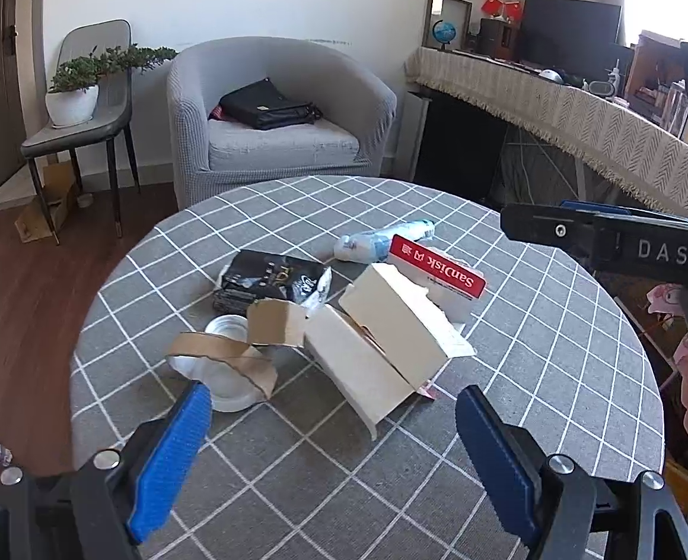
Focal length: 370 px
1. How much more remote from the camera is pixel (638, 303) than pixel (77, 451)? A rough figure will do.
Around 749mm.
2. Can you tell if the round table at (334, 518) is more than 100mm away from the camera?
Yes.
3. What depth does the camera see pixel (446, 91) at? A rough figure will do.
Around 1318mm.
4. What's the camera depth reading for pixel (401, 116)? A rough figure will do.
Around 1626mm.
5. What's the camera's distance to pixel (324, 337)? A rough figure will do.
Around 199mm.
